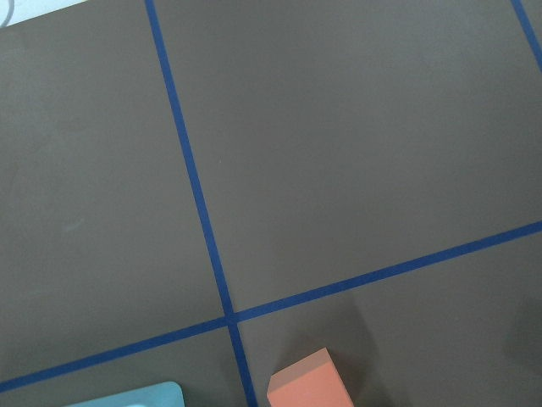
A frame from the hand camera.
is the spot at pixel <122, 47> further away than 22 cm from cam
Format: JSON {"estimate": true}
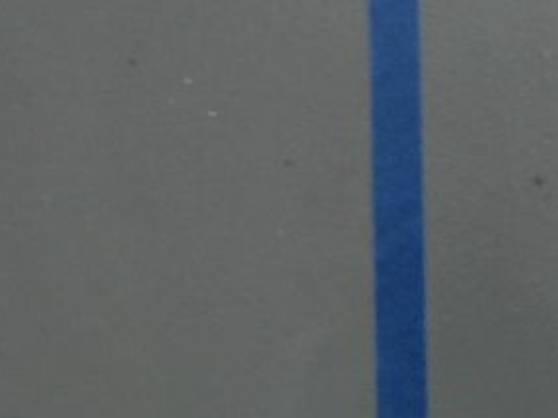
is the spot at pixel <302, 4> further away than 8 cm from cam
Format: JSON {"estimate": true}
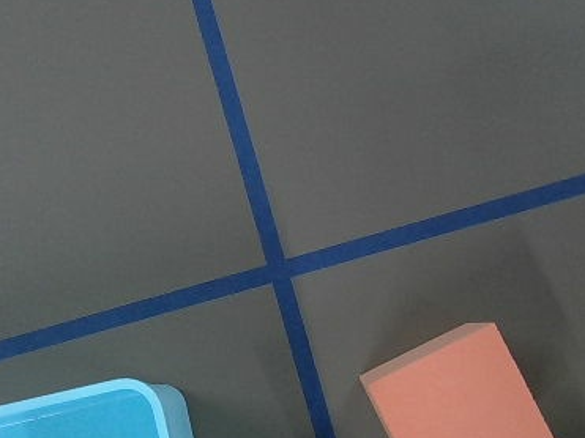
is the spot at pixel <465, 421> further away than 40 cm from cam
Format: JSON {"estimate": false}
